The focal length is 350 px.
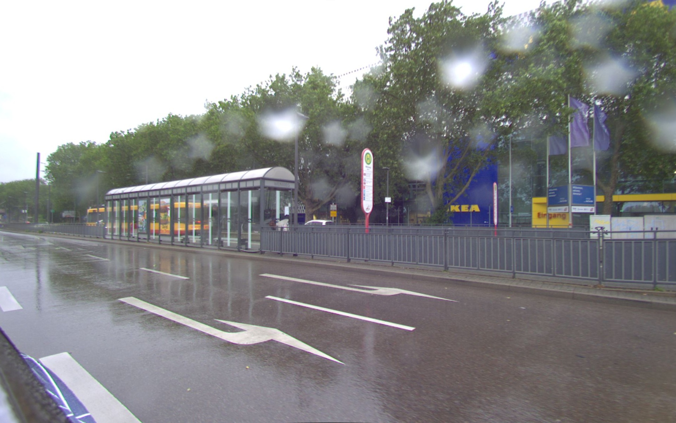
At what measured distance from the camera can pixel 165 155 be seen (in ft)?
171

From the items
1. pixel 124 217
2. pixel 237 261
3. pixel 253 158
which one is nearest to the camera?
pixel 237 261

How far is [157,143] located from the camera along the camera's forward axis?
185 ft

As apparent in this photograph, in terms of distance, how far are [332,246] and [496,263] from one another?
448 cm

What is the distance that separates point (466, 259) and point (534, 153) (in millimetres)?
30122

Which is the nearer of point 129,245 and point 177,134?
point 129,245

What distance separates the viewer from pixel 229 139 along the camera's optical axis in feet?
127

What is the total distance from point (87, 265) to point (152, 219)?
284 inches

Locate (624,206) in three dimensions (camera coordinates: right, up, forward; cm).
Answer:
(3722, 48, 4491)

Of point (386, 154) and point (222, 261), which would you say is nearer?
point (222, 261)

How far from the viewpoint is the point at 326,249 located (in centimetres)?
1044

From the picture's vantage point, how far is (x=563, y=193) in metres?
27.6

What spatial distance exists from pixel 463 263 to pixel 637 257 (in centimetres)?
291

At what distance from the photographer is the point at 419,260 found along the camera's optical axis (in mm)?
8404

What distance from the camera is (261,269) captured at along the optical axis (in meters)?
12.1

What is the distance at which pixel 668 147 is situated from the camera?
26297 millimetres

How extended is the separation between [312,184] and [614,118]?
32412 millimetres

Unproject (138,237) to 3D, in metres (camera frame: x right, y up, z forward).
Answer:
(-10.86, -1.50, 19.60)

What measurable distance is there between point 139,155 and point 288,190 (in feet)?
177

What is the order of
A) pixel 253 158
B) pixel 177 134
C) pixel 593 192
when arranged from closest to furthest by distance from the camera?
pixel 593 192, pixel 253 158, pixel 177 134

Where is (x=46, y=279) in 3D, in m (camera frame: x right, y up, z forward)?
(-7.01, -1.64, 8.59)

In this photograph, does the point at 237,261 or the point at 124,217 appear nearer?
the point at 237,261

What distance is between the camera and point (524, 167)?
35.0 meters
